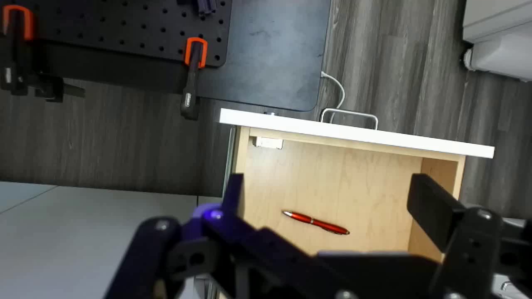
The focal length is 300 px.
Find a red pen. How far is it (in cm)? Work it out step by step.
Pixel: (316, 222)
Endpoints: (282, 211), (349, 233)
Size in pixels = √((349 − 282)² + (233 − 211)²) = 71 px
Physical size ≈ 12.9 cm
Depth = focal length × physical size / size in pixels = 300 × 12.9 / 71 = 54.5 cm
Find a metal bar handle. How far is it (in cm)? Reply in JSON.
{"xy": [348, 112], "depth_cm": 126.1}
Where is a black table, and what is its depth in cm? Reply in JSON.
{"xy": [274, 53], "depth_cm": 46.5}
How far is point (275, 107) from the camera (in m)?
0.477
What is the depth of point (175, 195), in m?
1.129
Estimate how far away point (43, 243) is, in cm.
63.5
